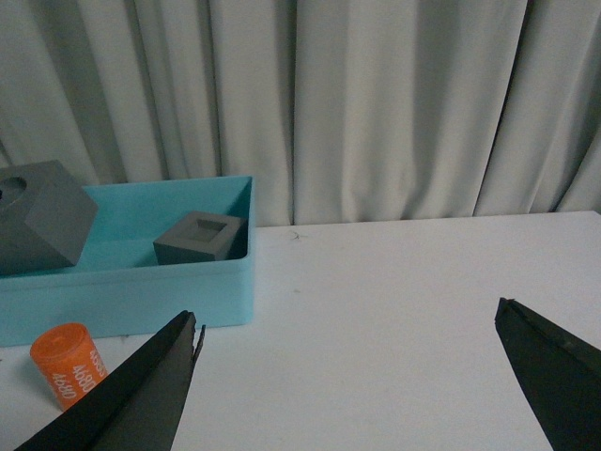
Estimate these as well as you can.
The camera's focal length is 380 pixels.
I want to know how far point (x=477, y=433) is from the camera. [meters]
approximately 0.339m
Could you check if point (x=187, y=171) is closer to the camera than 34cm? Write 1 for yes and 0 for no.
0
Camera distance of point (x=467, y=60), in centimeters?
approximately 50.9cm
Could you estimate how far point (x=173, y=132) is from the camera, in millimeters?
approximately 554mm
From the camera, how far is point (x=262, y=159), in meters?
approximately 0.593m
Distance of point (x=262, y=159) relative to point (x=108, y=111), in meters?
approximately 0.229m
